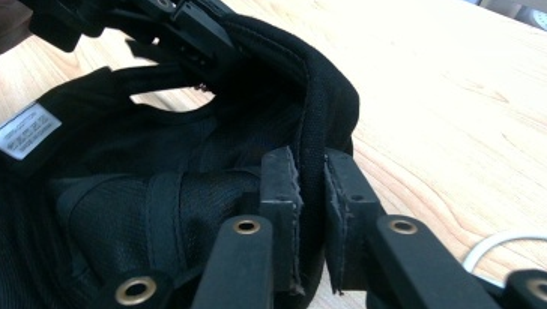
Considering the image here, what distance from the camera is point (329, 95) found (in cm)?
10.8

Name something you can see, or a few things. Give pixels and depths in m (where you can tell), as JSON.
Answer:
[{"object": "cap", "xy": [110, 200]}, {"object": "white label", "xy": [24, 129], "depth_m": 0.187}]

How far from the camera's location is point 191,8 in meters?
0.130

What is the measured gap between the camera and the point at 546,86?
31.5 cm

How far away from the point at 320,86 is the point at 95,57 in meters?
0.290

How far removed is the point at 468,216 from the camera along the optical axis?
208 millimetres

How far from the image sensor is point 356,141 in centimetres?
25.0

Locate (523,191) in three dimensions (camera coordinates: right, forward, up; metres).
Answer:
(0.175, 0.225, -0.026)

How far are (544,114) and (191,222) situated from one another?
1.052 feet

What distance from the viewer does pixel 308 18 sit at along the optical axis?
387 mm

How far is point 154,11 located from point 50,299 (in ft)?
0.420

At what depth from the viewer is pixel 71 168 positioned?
196 millimetres

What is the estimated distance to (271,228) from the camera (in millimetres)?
68

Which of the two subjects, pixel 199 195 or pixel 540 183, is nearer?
pixel 199 195

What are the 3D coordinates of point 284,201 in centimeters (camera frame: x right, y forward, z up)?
(0.3, 7.5, -1.1)

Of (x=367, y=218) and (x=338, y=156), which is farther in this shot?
(x=338, y=156)

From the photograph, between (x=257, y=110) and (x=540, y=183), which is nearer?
(x=257, y=110)
